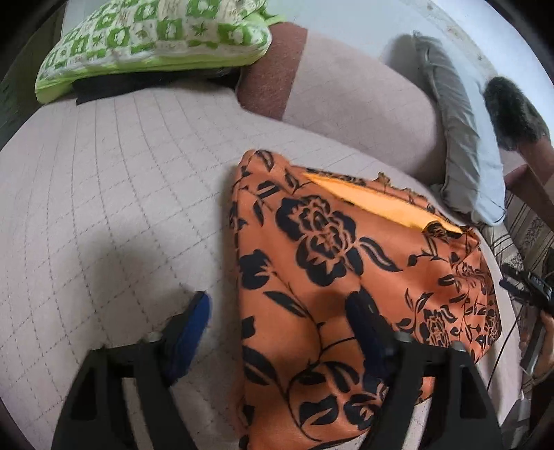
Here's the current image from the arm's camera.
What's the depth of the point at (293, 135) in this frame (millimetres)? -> about 303 mm
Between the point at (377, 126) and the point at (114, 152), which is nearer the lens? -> the point at (114, 152)
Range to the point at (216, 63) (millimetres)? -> about 223 mm
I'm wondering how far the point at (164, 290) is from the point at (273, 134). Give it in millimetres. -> about 254 mm
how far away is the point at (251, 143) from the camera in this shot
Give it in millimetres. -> about 252 mm
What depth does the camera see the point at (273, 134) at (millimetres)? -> about 285 mm
